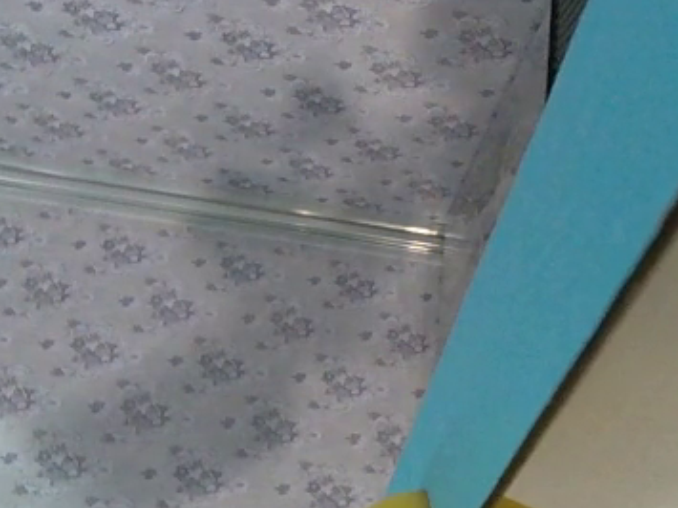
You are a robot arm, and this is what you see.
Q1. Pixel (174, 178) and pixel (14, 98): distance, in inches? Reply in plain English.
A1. It comes to 7.0 inches.

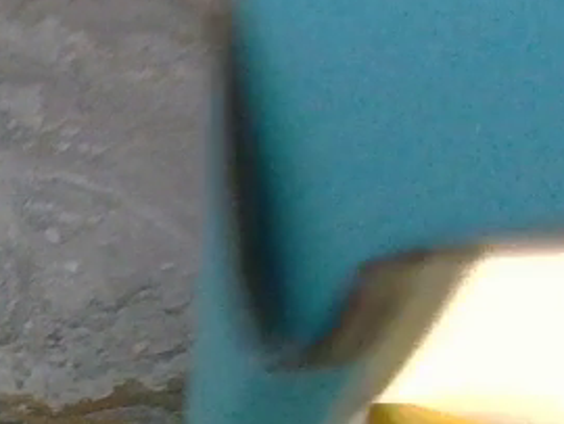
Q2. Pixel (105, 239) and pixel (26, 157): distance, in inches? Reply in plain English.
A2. It comes to 0.9 inches.

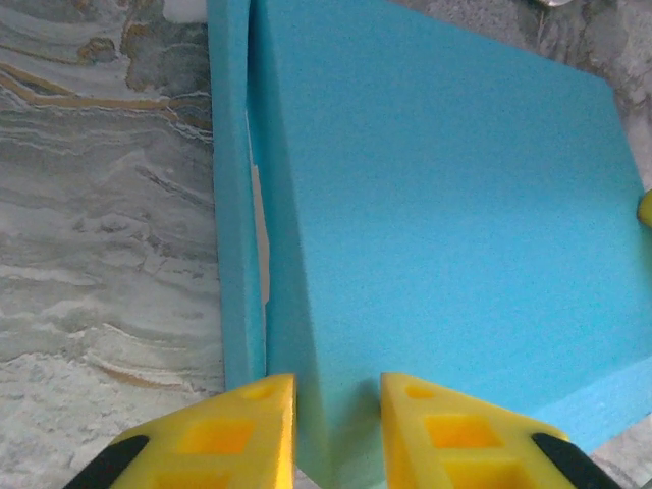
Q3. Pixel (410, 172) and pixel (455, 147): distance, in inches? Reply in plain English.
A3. It comes to 0.9 inches.

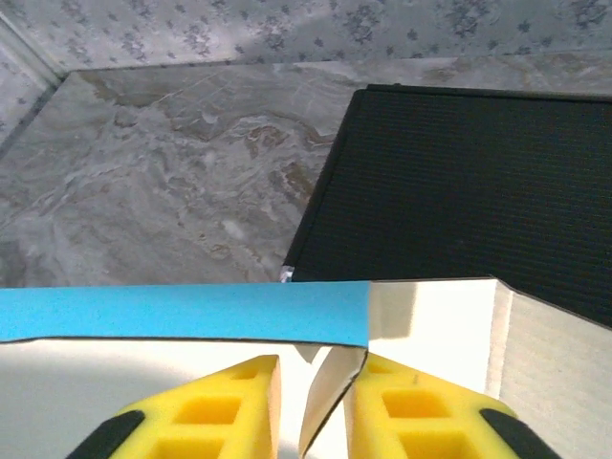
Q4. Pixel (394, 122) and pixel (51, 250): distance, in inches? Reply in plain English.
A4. It comes to 16.1 inches.

